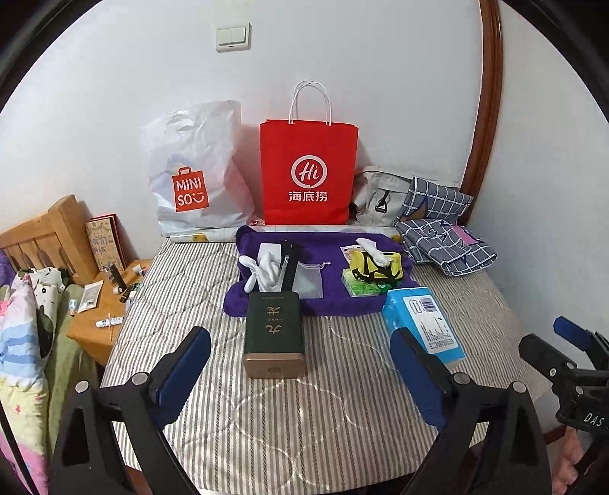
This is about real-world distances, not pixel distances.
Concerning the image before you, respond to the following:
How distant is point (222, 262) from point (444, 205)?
61.2 cm

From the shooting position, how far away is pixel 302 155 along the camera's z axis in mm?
500

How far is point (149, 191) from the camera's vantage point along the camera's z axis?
1.992ft

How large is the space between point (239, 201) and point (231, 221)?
52mm

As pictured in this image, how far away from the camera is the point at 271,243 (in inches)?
20.19

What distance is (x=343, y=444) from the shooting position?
0.24m

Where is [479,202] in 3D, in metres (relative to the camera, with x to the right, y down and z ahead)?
(0.651, -0.226, 0.648)

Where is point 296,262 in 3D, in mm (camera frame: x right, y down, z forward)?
(-9, -3, 464)

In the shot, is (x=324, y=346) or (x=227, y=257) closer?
(x=324, y=346)

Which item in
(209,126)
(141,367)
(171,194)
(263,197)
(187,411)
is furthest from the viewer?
(263,197)

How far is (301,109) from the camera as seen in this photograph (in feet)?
1.70

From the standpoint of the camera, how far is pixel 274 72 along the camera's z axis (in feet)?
1.46

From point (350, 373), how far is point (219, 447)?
0.729 ft

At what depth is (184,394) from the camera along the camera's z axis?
7.7 cm

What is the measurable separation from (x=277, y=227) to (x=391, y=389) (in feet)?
1.38

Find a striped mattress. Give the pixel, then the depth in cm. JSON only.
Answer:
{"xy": [305, 411], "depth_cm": 27.7}

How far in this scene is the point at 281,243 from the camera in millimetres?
483

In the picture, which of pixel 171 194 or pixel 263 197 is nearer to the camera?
pixel 171 194
